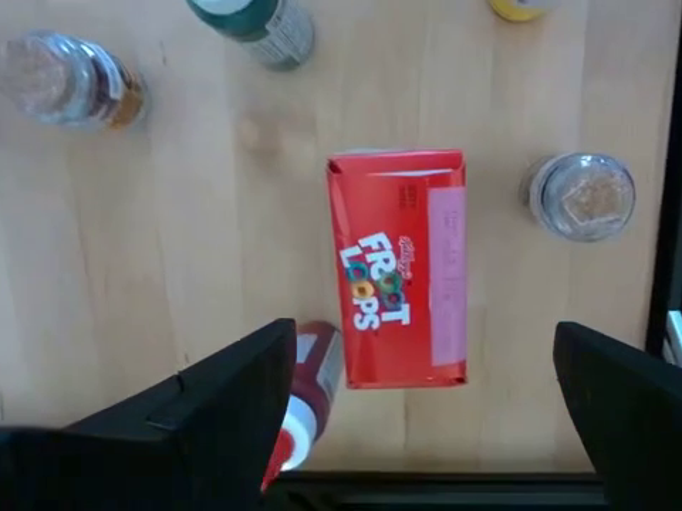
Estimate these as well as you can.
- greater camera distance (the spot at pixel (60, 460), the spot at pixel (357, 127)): spot at pixel (357, 127)
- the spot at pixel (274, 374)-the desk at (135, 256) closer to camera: spot at pixel (274, 374)
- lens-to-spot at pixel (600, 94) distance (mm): 233
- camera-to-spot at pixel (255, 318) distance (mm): 279
